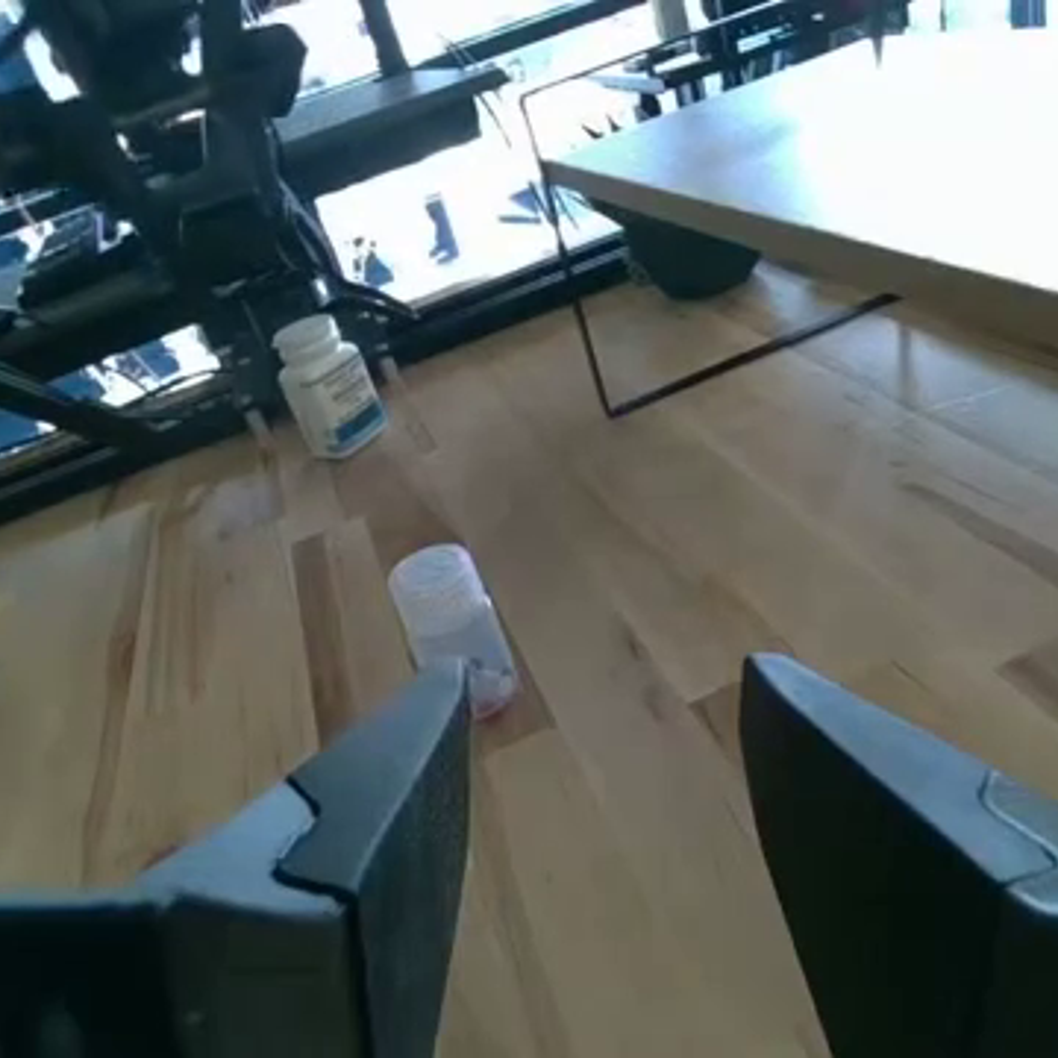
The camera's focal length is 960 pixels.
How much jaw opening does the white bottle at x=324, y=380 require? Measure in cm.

5.2 cm

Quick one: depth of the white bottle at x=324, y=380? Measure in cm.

58.9 cm

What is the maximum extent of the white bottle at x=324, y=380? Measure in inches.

3.5 in

